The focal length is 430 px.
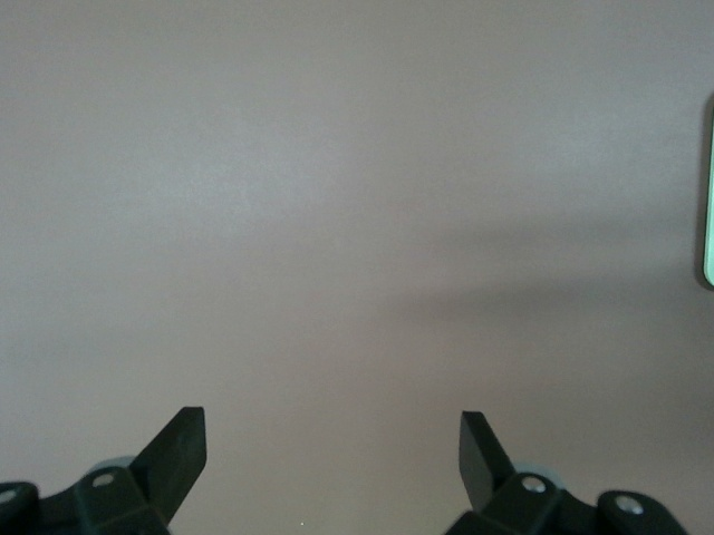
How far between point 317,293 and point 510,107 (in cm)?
35.0

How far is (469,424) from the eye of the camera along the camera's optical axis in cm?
13.9

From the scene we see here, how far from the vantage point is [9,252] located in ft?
1.970

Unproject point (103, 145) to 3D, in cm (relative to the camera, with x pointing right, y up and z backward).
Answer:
(-34.5, 17.0, -57.5)

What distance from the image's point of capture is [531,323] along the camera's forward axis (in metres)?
0.589

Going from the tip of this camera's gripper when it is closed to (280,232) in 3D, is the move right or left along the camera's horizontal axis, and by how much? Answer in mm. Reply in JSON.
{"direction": "left", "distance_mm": 97}

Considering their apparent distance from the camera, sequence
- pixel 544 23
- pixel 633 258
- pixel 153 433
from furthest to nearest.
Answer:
1. pixel 153 433
2. pixel 633 258
3. pixel 544 23

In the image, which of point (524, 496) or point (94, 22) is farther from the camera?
point (94, 22)

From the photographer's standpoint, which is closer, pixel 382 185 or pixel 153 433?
pixel 382 185

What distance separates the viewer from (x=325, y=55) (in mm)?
548

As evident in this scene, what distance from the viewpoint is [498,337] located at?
1.946 feet

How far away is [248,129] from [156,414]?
0.428 metres

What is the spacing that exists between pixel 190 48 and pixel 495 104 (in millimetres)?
399

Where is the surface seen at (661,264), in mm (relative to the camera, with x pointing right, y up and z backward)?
(401, 10, -572)

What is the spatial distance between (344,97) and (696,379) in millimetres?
614

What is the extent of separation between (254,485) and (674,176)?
0.721m

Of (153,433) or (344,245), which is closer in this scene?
(344,245)

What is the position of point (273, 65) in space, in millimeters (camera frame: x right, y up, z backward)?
(-111, 266, -552)

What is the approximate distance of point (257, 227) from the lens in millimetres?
584

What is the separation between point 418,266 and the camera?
583 millimetres

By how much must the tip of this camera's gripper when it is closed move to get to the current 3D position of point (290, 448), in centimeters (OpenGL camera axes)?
(-9.2, -19.5, -46.5)

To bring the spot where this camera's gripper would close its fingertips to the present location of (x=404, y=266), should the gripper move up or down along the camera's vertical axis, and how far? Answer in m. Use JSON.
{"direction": "up", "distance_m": 0.069}

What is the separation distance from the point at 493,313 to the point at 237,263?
0.357 m

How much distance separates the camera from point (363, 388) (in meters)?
0.611

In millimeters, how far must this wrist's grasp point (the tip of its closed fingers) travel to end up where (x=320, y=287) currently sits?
433

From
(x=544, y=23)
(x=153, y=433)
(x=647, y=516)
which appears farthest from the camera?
(x=153, y=433)

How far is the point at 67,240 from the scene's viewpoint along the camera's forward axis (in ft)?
1.952
